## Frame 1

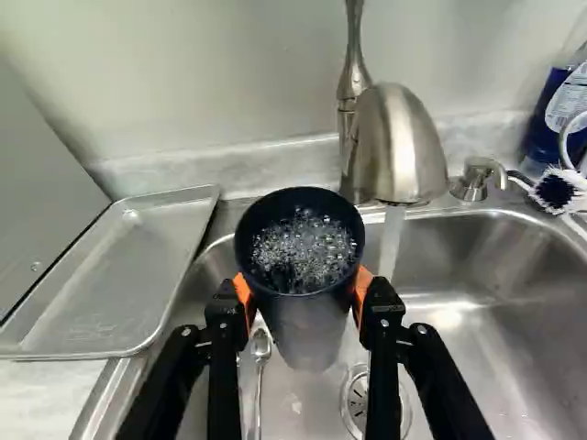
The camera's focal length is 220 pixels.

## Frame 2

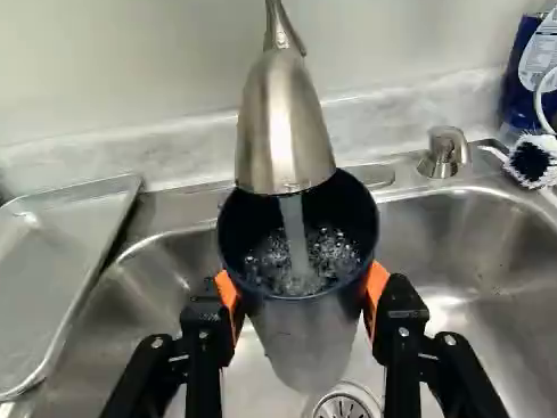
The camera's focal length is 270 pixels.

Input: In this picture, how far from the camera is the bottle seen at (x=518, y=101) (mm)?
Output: Roughly 359mm.
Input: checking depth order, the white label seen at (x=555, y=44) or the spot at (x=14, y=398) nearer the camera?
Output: The spot at (x=14, y=398).
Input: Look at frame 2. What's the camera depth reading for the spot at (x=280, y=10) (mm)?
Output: Roughly 265mm.
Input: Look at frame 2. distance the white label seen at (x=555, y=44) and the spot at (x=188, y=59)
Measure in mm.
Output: Roughly 467mm.
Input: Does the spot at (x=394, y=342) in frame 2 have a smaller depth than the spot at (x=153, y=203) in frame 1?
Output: Yes.
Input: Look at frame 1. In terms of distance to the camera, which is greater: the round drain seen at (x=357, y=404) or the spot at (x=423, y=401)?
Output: The round drain seen at (x=357, y=404).
